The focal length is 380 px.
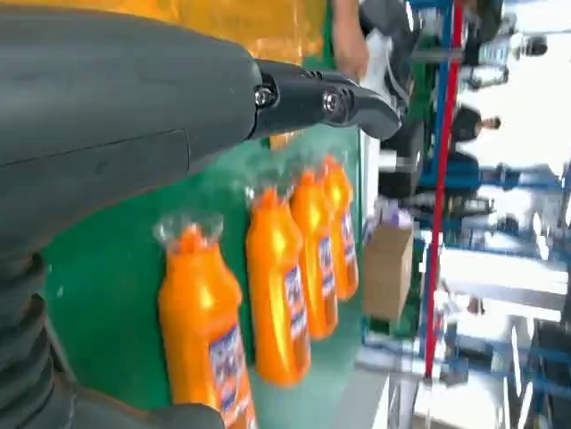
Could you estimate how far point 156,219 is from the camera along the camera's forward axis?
371 millimetres

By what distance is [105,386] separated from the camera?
0.330 m

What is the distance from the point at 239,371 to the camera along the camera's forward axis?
0.411m

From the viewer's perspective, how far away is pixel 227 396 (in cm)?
39.3

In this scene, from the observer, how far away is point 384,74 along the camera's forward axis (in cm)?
107.9

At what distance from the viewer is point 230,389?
39.6cm
